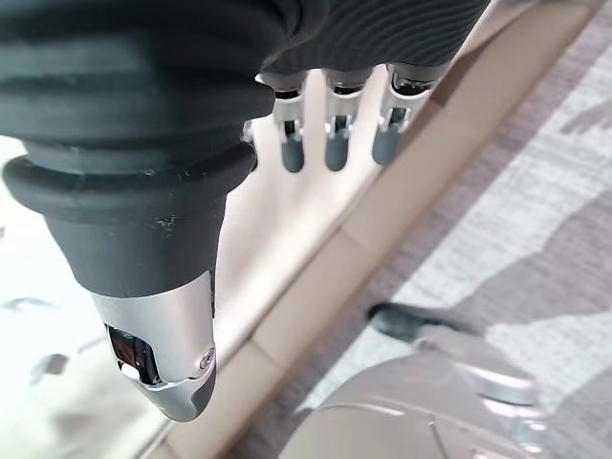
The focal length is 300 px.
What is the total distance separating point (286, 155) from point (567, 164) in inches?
26.61

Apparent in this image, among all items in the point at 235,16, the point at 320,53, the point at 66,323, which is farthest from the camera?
the point at 66,323

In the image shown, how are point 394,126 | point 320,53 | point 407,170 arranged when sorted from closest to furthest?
point 320,53, point 394,126, point 407,170

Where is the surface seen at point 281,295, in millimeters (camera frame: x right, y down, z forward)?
(-17, 71, 416)

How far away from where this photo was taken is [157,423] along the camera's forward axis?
0.404 meters

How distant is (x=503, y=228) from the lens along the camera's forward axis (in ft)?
1.933

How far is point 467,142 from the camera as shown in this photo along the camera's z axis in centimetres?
40.7

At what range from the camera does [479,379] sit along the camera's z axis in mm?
270

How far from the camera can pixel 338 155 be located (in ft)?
0.617

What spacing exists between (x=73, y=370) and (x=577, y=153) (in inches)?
34.65

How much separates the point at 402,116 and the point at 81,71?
0.149 m

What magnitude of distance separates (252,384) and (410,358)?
312 millimetres

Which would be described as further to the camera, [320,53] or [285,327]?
[285,327]

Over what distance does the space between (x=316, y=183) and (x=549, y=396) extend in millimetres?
543

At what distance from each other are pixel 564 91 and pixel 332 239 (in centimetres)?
60.4

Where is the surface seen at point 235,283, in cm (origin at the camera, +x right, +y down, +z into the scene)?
(-7.1, 4.9, 36.5)

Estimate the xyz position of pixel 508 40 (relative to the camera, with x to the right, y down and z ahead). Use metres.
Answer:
(0.292, -0.277, 0.408)

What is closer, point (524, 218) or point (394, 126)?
point (394, 126)

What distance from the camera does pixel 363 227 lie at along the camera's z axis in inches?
16.29

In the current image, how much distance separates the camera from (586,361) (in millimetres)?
499

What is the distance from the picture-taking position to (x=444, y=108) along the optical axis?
1.336ft

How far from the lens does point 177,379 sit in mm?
75
